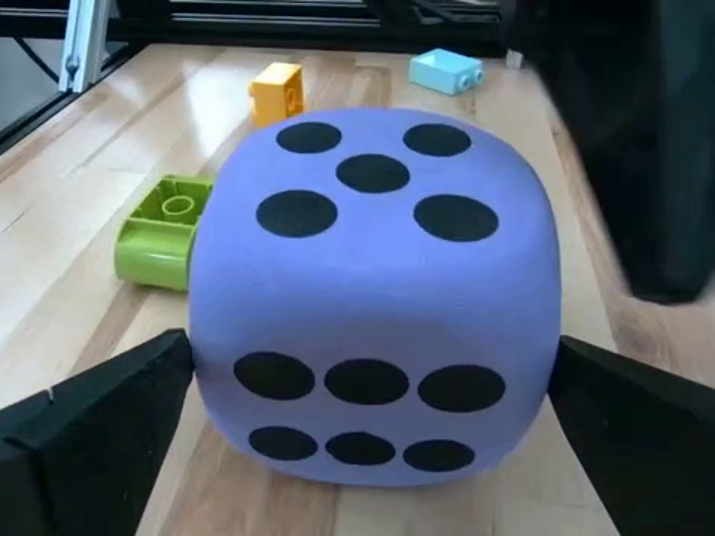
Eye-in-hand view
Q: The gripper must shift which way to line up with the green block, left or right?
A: left
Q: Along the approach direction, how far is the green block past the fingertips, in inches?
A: 3.5
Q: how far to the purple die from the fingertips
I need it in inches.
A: 1.0
